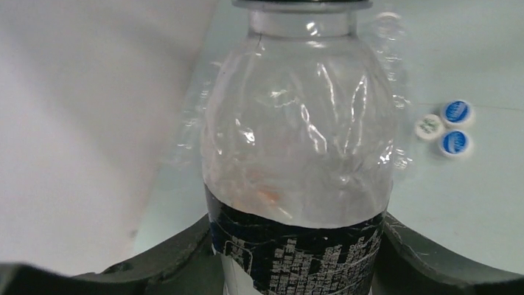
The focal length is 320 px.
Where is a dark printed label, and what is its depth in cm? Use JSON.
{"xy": [308, 265], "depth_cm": 8.3}
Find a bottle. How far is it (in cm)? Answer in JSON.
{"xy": [299, 126], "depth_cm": 7.9}
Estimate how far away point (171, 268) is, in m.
0.072
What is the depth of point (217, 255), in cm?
9.8
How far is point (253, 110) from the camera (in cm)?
8.1
